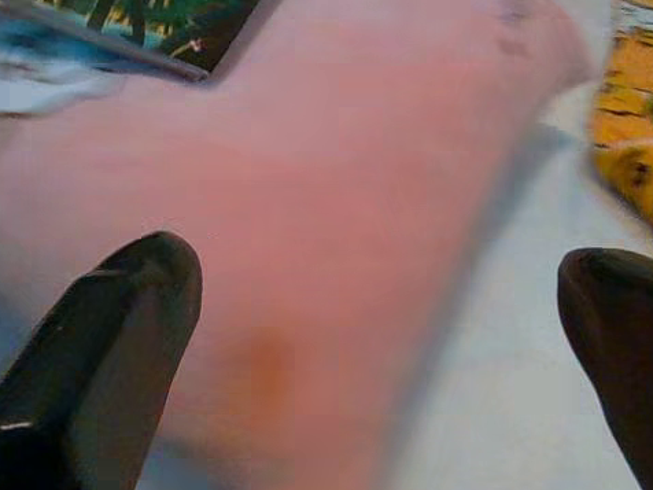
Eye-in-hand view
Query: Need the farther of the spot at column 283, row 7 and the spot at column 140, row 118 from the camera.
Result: spot at column 283, row 7
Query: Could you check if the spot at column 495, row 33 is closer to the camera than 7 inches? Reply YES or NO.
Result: NO.
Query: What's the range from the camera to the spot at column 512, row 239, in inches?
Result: 13
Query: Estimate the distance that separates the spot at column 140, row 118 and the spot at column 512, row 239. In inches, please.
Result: 9
